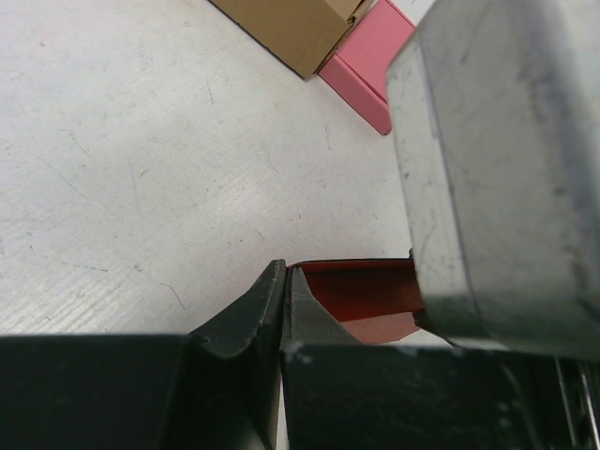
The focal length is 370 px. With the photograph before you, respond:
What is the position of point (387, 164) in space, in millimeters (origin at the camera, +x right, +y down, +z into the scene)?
(81, -58, 332)

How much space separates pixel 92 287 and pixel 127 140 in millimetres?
92

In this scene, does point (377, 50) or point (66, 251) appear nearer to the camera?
point (66, 251)

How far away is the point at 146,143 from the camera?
233 millimetres

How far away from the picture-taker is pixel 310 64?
300mm

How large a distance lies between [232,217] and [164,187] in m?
0.047

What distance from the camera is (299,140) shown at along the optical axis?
0.292 metres

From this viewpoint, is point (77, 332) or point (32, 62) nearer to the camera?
point (77, 332)

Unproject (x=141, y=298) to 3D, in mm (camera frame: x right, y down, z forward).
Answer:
(-88, 39, 205)

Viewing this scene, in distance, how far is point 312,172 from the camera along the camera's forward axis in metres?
0.289

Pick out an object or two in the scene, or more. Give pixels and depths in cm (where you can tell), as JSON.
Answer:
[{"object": "pink box", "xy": [369, 61], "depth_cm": 32.3}, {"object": "brown box", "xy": [291, 28], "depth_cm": 28.4}, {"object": "grey metal block", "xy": [506, 159]}]

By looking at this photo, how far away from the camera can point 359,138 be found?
12.79 inches

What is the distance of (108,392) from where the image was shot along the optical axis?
3.1cm

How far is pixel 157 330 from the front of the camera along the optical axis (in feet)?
0.669

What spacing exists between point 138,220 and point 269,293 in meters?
0.142

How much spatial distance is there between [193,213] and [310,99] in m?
0.148

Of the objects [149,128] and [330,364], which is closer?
[330,364]

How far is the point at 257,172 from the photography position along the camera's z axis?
265 millimetres
